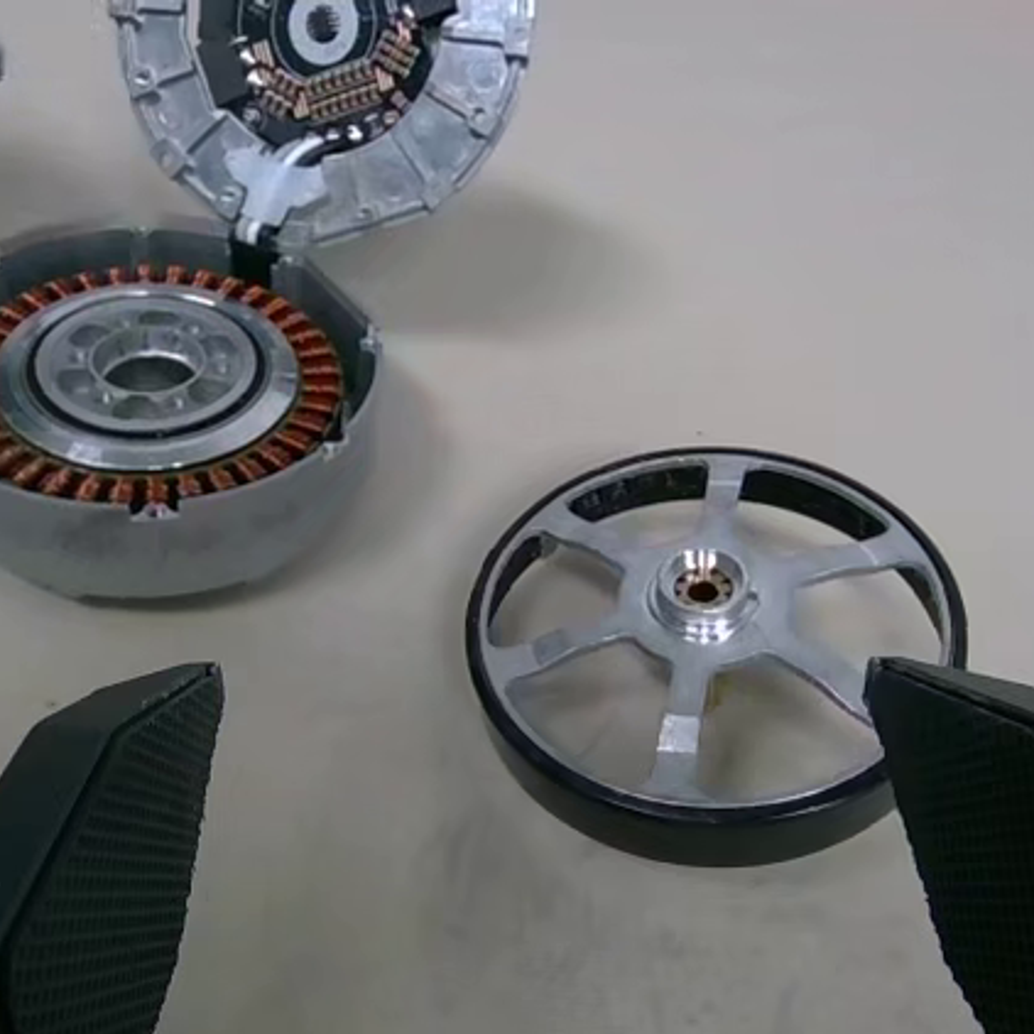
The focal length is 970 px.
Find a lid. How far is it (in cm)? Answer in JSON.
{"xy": [327, 121], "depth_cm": 20.9}
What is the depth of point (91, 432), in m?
0.178
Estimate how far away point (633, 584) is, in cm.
16.9
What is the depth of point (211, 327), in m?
0.200
